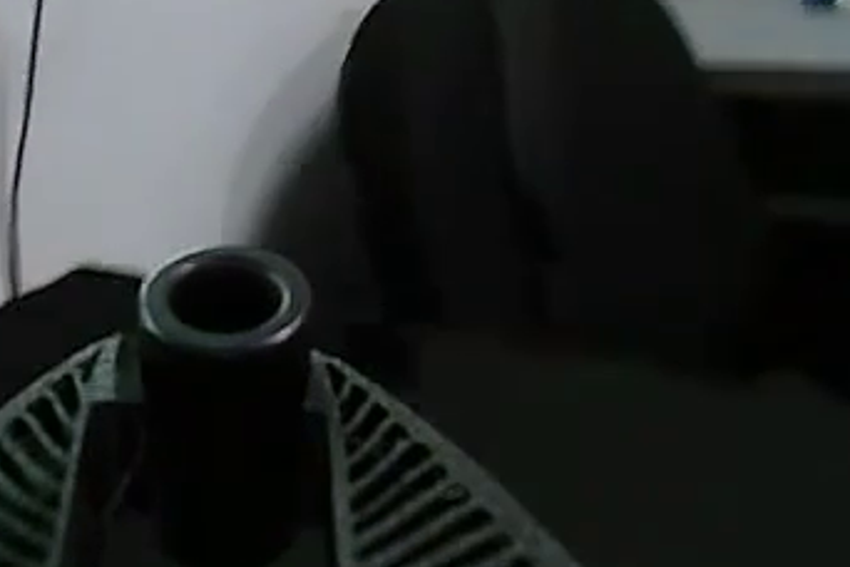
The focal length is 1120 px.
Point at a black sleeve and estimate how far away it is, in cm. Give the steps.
Pixel: (217, 438)
Endpoints: (147, 410), (304, 410)
Apparent size = 304 - 147 = 157 px
True size ≈ 1.7 cm
Distance = focal length × true size / apparent size = 1120 × 1.7 / 157 = 12.1 cm
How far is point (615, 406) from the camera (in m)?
0.46
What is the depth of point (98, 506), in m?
0.11
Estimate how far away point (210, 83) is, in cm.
80.0
